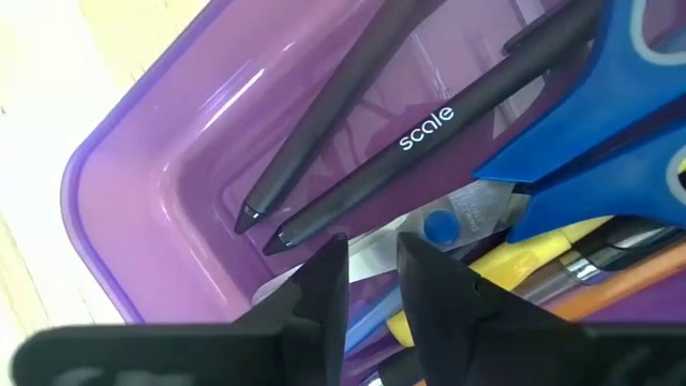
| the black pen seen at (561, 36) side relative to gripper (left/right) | Right |
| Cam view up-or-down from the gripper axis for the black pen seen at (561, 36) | Up |
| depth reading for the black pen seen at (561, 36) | 3.6 in |
